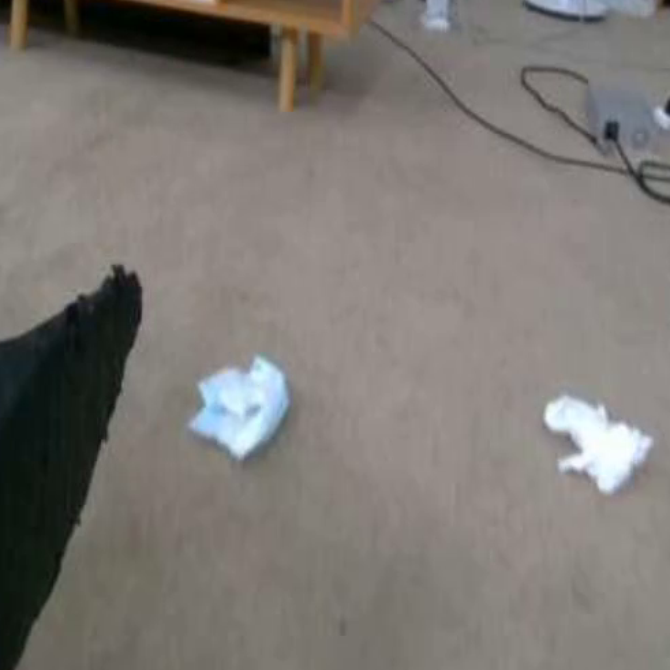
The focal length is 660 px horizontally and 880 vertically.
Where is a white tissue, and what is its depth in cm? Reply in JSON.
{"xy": [612, 449], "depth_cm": 71.6}
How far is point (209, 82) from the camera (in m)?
1.546
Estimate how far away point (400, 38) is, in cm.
200.1
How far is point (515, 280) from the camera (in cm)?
100.8
